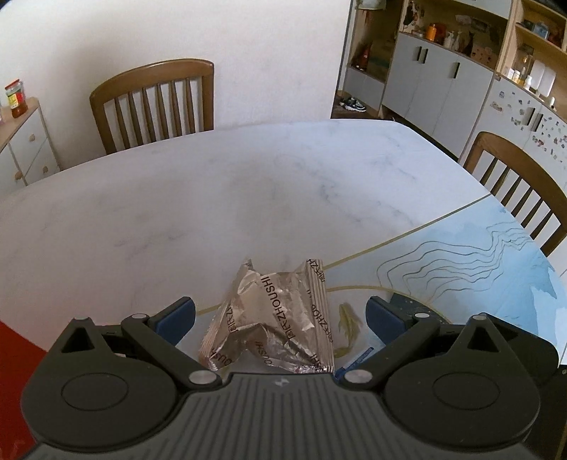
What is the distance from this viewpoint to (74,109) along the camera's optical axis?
669mm

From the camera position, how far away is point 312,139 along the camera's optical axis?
40.6 cm

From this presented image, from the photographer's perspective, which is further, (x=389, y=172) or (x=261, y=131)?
(x=261, y=131)

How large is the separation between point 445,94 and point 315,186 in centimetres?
204.5

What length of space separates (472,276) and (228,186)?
12.33 inches

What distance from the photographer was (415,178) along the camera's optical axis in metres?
0.367

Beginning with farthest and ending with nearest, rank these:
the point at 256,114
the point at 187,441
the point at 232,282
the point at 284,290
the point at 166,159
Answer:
1. the point at 256,114
2. the point at 166,159
3. the point at 232,282
4. the point at 284,290
5. the point at 187,441

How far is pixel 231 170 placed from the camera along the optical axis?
0.333 meters

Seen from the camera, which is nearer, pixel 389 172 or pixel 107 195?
pixel 107 195

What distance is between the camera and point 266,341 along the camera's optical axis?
0.162m

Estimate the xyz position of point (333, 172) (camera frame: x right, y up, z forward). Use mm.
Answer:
(73, 85, 351)

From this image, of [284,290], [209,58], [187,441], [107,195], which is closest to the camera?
[187,441]

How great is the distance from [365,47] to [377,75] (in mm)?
363

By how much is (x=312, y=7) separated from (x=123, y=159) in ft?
3.181

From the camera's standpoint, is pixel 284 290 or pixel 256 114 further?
pixel 256 114

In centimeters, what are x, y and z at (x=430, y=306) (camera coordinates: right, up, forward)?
(14.7, -7.0, 22.2)

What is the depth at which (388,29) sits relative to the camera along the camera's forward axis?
1812 millimetres

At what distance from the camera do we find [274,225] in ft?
0.905

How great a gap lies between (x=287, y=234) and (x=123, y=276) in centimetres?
16.9

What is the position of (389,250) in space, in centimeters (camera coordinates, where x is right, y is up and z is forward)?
(11.7, -1.7, 26.6)

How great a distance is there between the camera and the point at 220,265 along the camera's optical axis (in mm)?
237

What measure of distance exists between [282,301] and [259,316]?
19 mm

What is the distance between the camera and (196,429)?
0.041 meters
